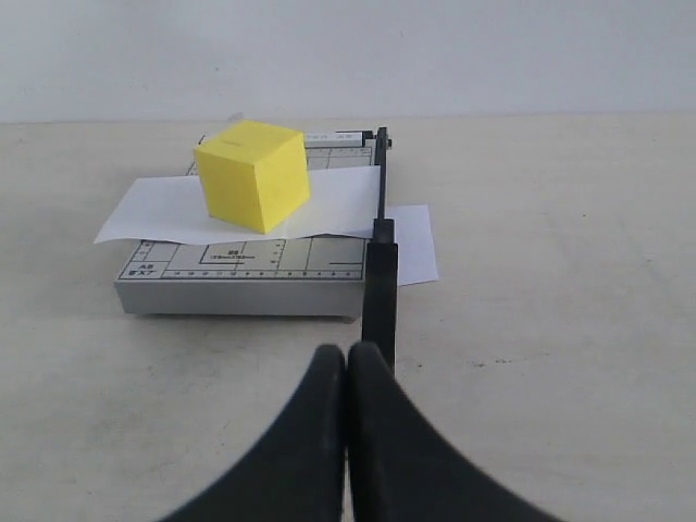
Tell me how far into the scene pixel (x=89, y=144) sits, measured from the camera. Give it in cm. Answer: ~65.7 cm
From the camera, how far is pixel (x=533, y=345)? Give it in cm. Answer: ~35.0 cm
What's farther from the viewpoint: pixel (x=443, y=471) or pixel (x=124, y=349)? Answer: pixel (x=124, y=349)
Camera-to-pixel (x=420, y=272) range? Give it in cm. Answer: ~41.8 cm
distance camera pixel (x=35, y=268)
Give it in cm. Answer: ~45.5 cm
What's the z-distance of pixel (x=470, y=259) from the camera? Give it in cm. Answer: ~42.6 cm
